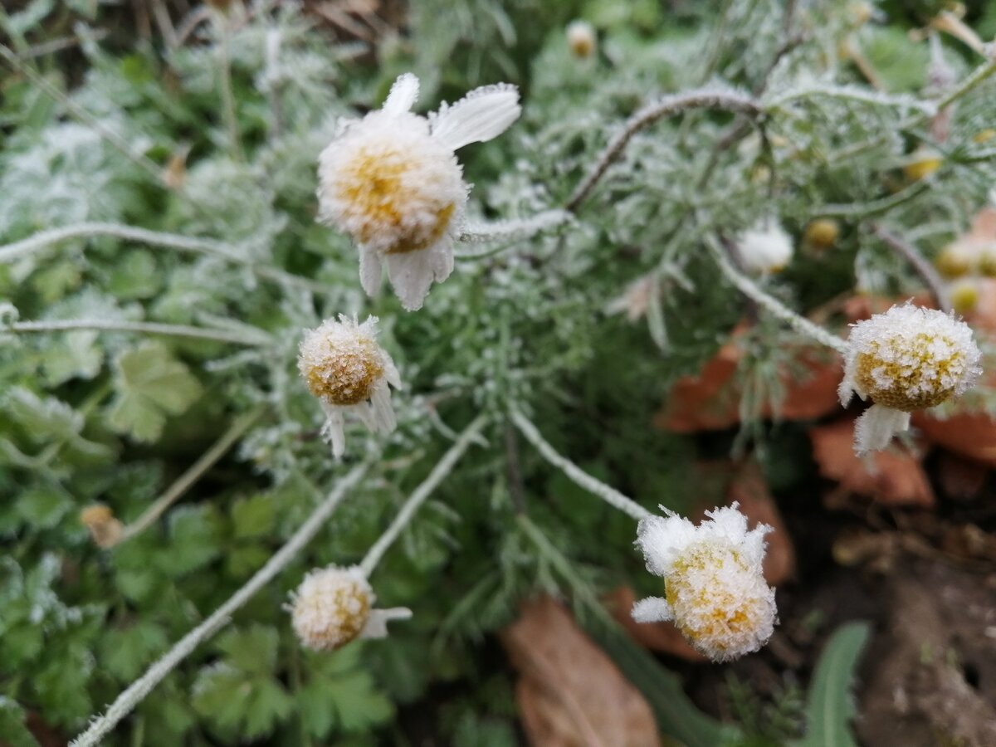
**Question:** Order the curved stem @ (139, 329) and the yellow flower center @ (392, 200) by distance to the camera: which is closest?
(1) the curved stem
(2) the yellow flower center
**Answer:** 2

**Question:** What gripper opening do I need for the yellow flower center @ (392, 200) in cm?
**Answer:** 1.2 cm.

